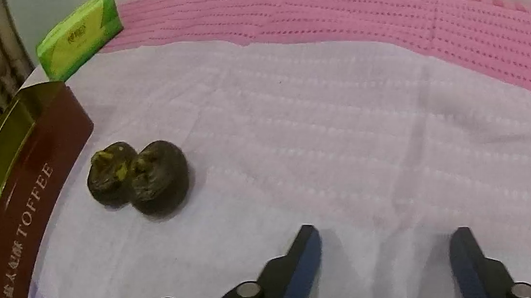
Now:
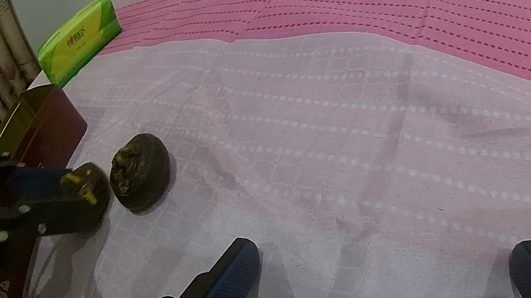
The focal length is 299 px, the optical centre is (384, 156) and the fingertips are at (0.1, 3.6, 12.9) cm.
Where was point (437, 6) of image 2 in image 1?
[444, 18]
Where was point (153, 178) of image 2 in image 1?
[176, 183]
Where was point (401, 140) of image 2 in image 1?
[425, 144]
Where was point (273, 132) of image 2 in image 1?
[302, 136]
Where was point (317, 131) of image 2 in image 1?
[345, 135]
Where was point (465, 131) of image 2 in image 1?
[479, 136]
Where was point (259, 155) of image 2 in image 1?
[290, 157]
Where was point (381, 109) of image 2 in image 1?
[403, 115]
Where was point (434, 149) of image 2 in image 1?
[454, 152]
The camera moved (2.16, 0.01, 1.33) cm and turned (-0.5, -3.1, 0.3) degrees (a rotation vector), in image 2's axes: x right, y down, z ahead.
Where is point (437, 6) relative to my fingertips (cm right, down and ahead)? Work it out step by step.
Same point in image 1: (444, 18)
Lens distortion: large, but it has little effect on this depth
With the camera's turn undone = (444, 18) rotated by (0.5, 3.1, -0.3) degrees = (461, 13)
Disparity in x = 461 − 437 = 24 px
Pixels from centre = 461 − 384 = 77 px
Depth = (focal length × move right − pixels from centre × move ahead) ÷ disparity = (299 × 2.16 − 77 × 1.33) ÷ 24 = (645.84 − 102.41) ÷ 24 = 543.43 ÷ 24 = 22.6 cm
Right of the camera ≈ 4.5 cm
Down from the camera ≈ -12.5 cm
Offset = (right, down, depth) − fingertips = (4.5, -12.5, 22.6) − (0.1, 3.6, 12.9) = (4.4, -16.1, 9.7) cm
Between the fingers? no
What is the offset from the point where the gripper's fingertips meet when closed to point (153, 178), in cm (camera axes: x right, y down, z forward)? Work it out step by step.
Same point in image 1: (176, 183)
Lens distortion: too large to triangulate
Estimated depth ≈ 11.7 cm
Right of the camera ≈ -11.6 cm
Down from the camera ≈ 1.1 cm
Offset = (right, down, depth) − fingertips = (-11.6, 1.1, 11.7) − (0.1, 3.6, 12.9) = (-11.7, -2.5, -1.2) cm
Between the fingers? no
